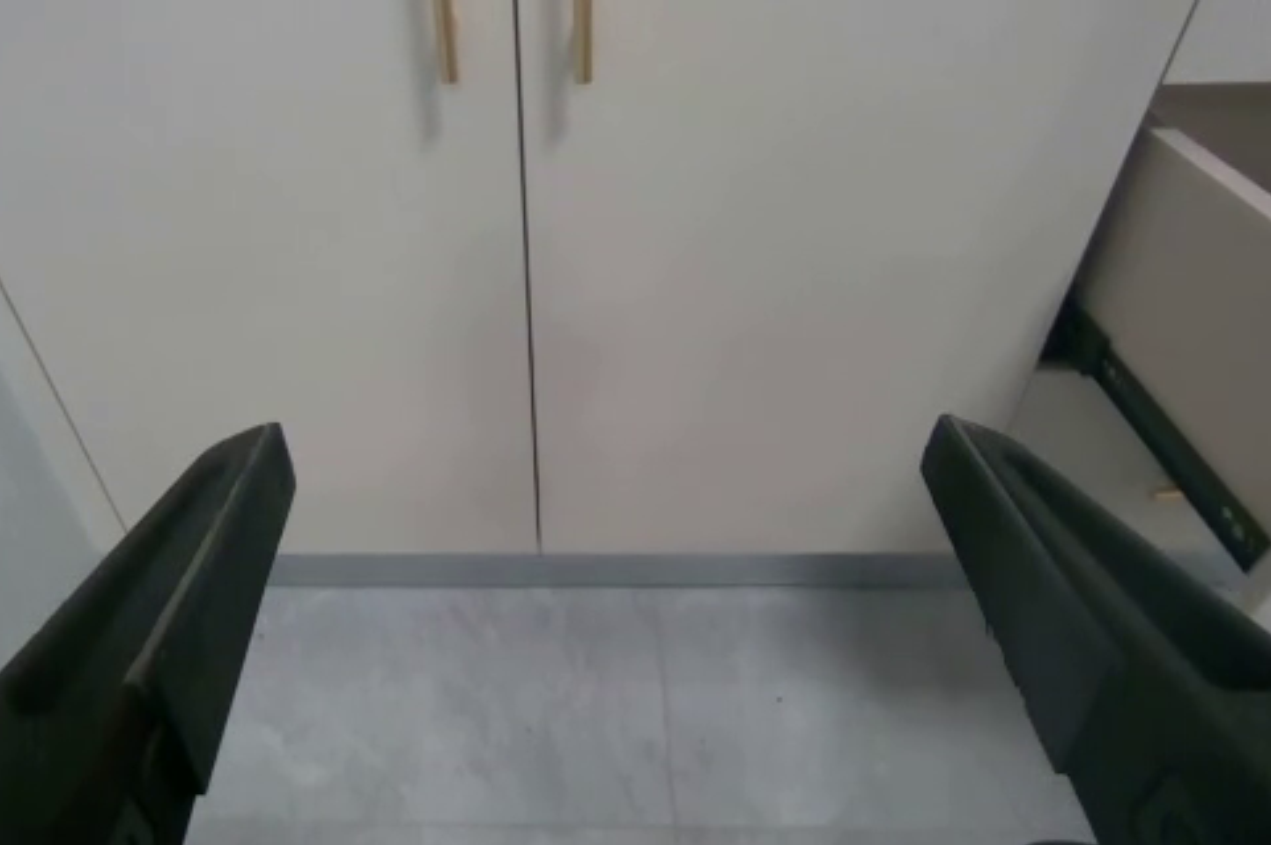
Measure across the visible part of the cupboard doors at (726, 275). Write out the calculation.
Actual span ≈ 40.6 cm
Opposite edges: (529, 275), (1068, 275)
Span in the image = 1068 − 529 = 539 px
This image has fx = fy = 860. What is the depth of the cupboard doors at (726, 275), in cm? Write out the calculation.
Distance from the camera = focal length × actual span / span in the image = 860 × 40.6 / 539 = 64.8 cm
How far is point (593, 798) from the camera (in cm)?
79.5
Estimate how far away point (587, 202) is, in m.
0.602
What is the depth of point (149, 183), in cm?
59.7
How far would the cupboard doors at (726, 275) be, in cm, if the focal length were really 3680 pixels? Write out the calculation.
Distance from the camera = focal length × actual span / span in the image = 3680 × 40.6 / 539 = 277.2 cm
